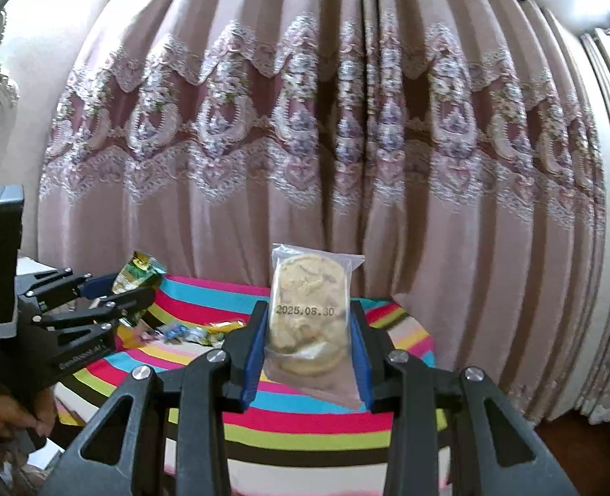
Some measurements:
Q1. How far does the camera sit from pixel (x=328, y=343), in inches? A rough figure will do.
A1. Maybe 4 inches.

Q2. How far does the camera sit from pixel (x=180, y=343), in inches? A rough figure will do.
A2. Maybe 27 inches.

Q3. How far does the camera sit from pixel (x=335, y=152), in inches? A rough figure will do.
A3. Maybe 28 inches.

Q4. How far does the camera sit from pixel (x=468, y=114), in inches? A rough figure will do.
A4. Maybe 22 inches.

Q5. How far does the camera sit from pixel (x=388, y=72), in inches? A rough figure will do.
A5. Maybe 23 inches.

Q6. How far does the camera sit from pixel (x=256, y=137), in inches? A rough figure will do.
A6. Maybe 29 inches.

